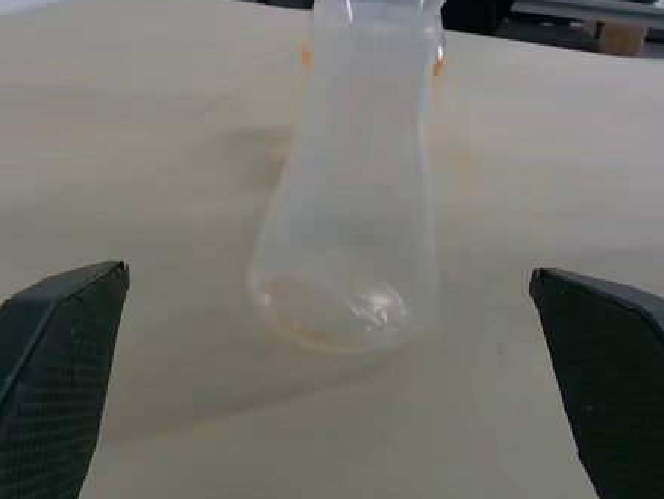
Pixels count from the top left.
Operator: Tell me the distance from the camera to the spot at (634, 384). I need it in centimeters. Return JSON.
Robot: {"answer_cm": 7.6}
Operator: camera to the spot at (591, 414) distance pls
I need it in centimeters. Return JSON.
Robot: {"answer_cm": 8.6}
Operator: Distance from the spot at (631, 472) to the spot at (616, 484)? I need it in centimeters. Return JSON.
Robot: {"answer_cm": 0.5}
